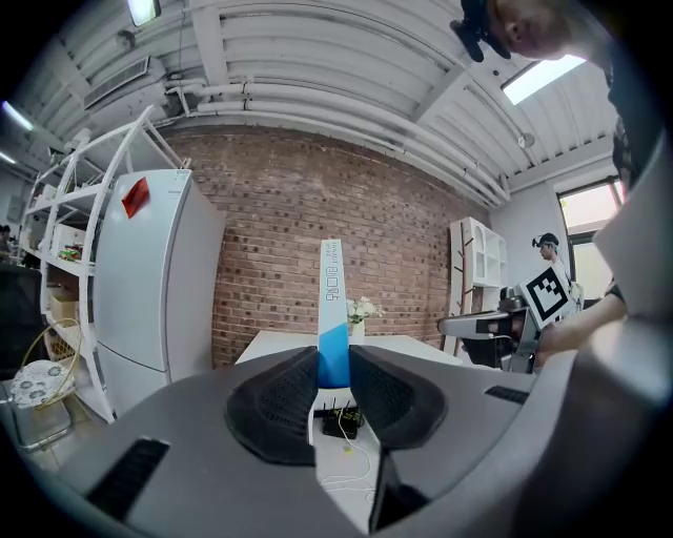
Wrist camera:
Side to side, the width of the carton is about 0.9 inches.
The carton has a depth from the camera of 4.8 inches.
